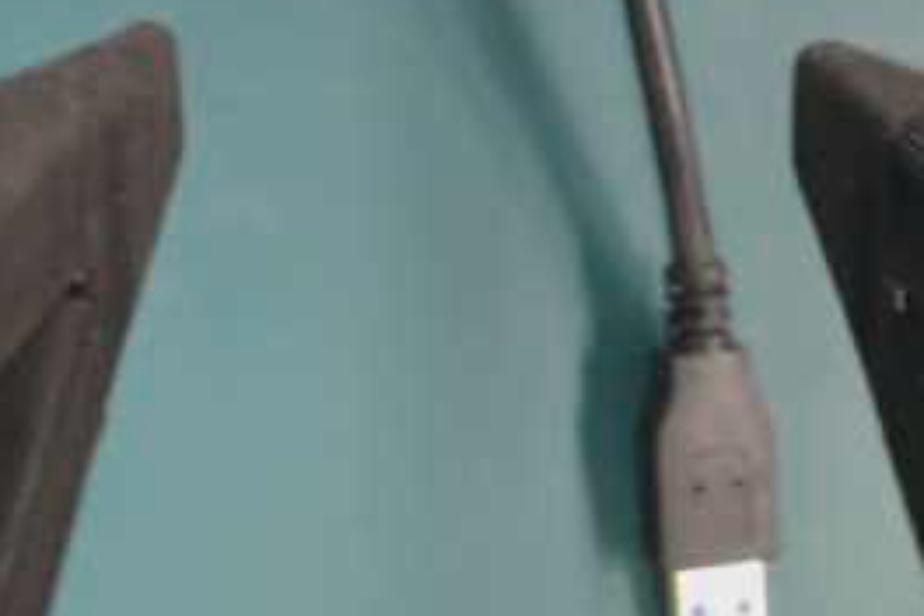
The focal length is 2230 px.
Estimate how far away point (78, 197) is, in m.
0.127
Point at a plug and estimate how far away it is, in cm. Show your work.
Location: (719, 439)
Endpoints: (661, 506), (776, 500)
Size in the image = sqrt((776 - 661)**2 + (506 - 500)**2) = 115 px
Actual size ~ 1.5 cm
Distance from the camera = focal length * actual size / size in the image = 2230 * 1.5 / 115 = 29.1 cm
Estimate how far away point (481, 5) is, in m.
0.295
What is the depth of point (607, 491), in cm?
28.8
